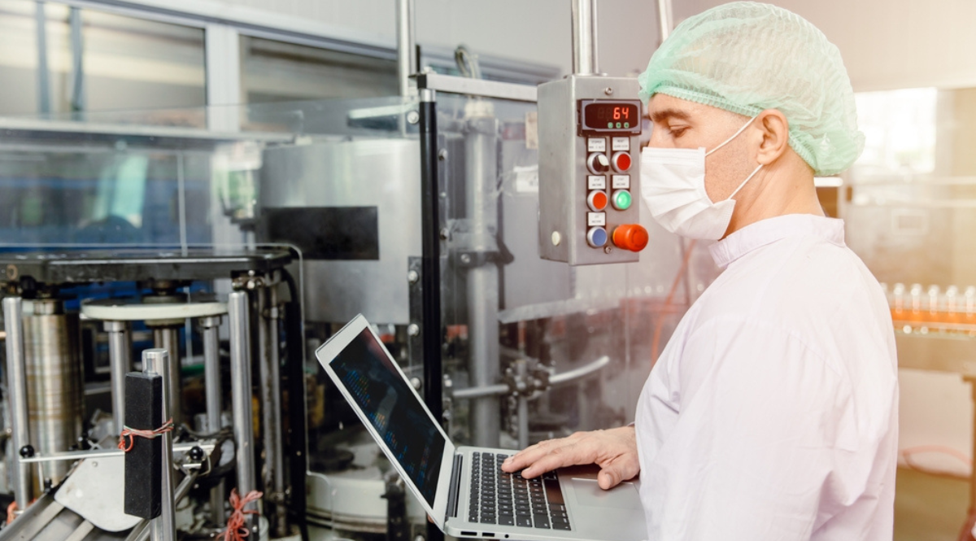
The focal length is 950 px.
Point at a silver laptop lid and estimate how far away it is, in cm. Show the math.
Position in the image: (391, 412)
Edges: (341, 330), (442, 525)
Span in pixels = √((442 - 341)² + (525 - 330)²) = 220 px
Real span ≈ 32.2 cm
Depth = focal length × real span / span in pixels = 950 × 32.2 / 220 = 139.0 cm
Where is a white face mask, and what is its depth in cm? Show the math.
Position in the image: (685, 191)
Edges: (646, 147), (723, 233)
Span in pixels = √((723 - 646)² + (233 - 147)²) = 115 px
Real span ≈ 15.9 cm
Depth = focal length × real span / span in pixels = 950 × 15.9 / 115 = 131.3 cm
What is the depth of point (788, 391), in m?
1.064
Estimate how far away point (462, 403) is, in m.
1.943
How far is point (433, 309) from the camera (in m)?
1.853
